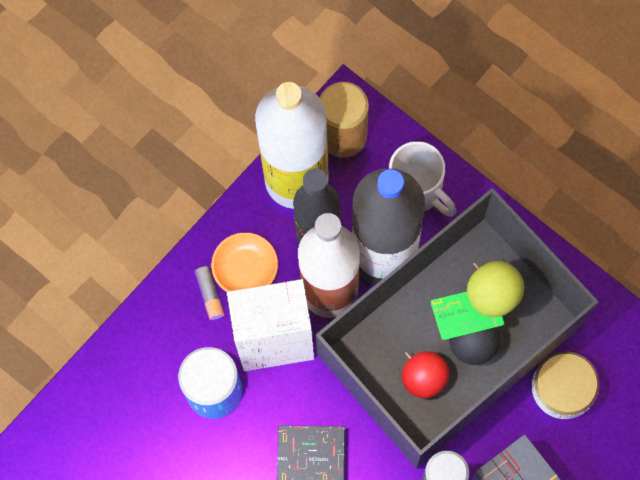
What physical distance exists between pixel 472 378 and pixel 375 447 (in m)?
0.158

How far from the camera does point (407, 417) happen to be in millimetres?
2022

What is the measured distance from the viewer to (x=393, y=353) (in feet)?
6.714

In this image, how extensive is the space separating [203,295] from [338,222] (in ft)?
1.110

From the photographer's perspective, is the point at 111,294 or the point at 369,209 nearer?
the point at 369,209

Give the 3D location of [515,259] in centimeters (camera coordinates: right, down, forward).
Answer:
(26.5, 2.6, 208.1)

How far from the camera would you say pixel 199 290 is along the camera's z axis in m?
2.078

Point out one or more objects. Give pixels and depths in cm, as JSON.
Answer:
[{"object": "can", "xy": [210, 382], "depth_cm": 193.0}, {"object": "bowl", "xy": [244, 262], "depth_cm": 208.4}]

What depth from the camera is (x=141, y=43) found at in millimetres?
2880

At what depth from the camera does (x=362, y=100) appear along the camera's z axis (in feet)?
6.635

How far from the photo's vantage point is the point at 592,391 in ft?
6.546

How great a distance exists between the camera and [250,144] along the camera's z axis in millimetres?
2819

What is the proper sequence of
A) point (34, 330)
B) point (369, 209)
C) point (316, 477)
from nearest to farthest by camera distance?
point (369, 209), point (316, 477), point (34, 330)

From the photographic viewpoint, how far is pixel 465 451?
2011mm

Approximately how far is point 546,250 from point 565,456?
0.903ft

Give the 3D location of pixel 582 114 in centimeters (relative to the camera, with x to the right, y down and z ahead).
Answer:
(48.3, -23.1, 282.6)

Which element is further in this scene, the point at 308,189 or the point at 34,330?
the point at 34,330

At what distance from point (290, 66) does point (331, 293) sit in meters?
1.006
